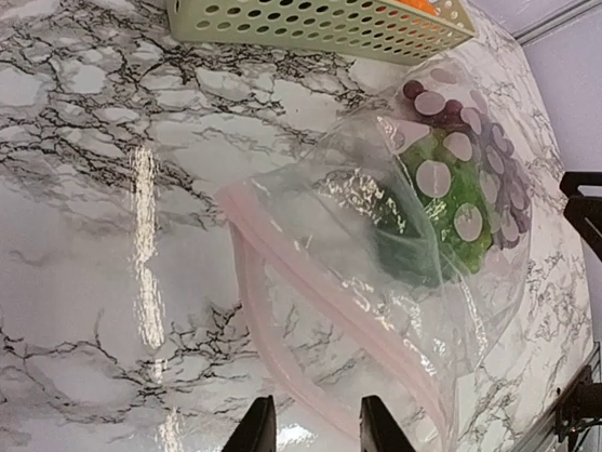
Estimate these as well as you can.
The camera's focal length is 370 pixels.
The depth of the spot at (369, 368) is 24 centimetres.
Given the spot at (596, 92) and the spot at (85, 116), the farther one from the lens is the spot at (596, 92).
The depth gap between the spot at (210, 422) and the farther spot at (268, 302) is 4 centimetres.
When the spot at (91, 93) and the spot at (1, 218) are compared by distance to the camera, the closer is the spot at (1, 218).
